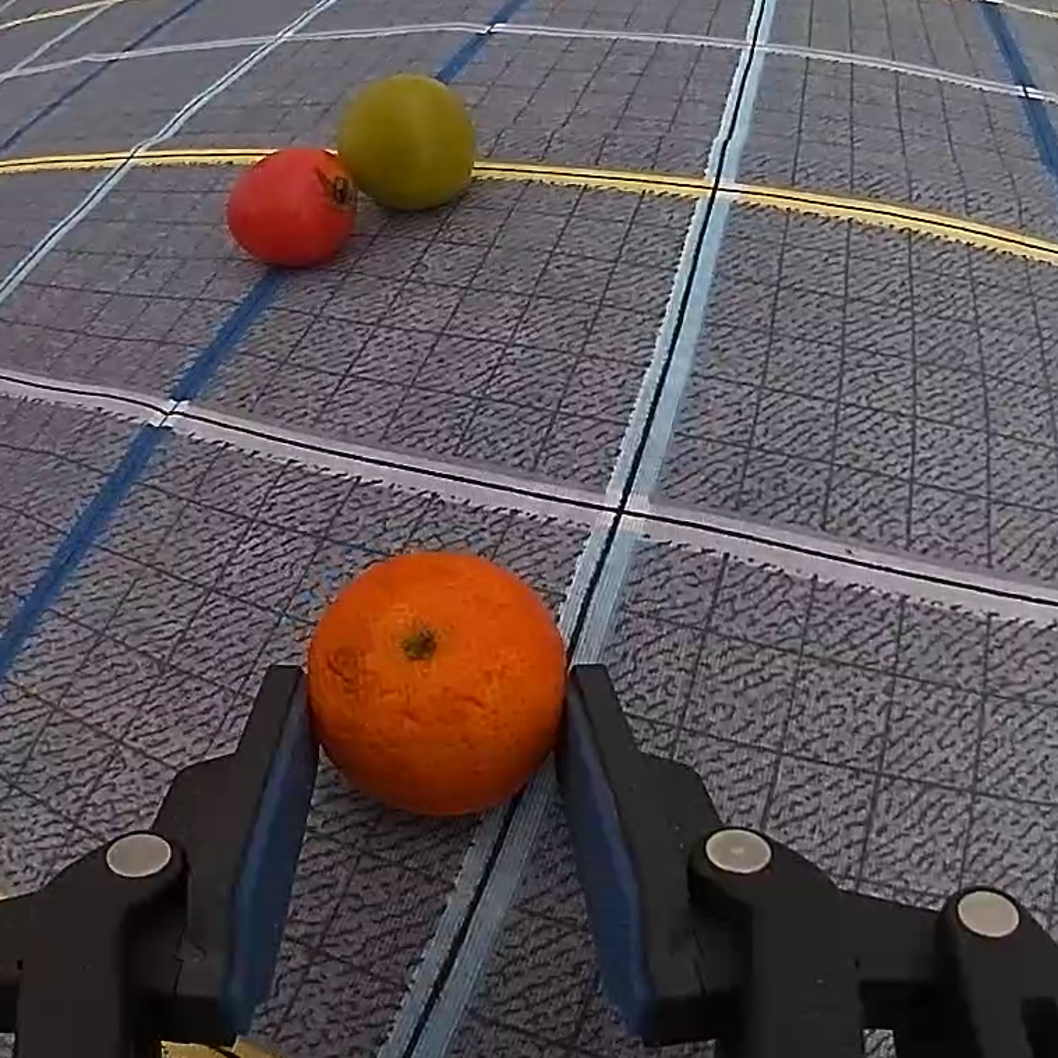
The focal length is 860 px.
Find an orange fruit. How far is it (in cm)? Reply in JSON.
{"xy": [437, 660], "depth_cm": 10.4}
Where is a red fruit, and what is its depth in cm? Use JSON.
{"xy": [289, 213], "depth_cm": 20.3}
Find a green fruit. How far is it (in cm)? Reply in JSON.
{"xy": [406, 131], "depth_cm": 20.8}
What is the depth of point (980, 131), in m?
0.217
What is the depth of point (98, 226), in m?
0.265
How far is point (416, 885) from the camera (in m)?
0.116
